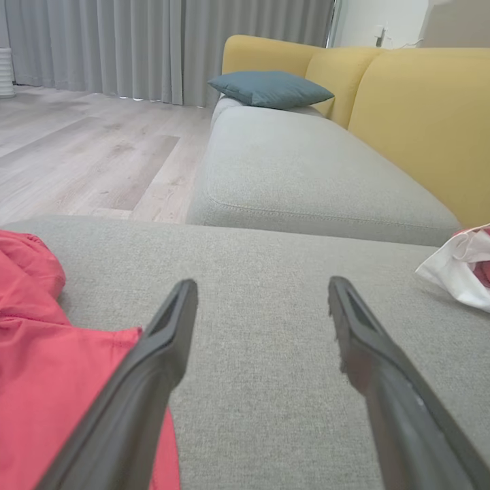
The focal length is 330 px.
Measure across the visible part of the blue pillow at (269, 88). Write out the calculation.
Physical size: about 64.6 cm
Opposite edges: (209, 83), (333, 95)
Apparent size = sqrt((333 - 209)^2 + (95 - 83)^2) = 125 px
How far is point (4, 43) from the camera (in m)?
2.984
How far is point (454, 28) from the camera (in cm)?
132.3
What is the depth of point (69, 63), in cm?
315.0
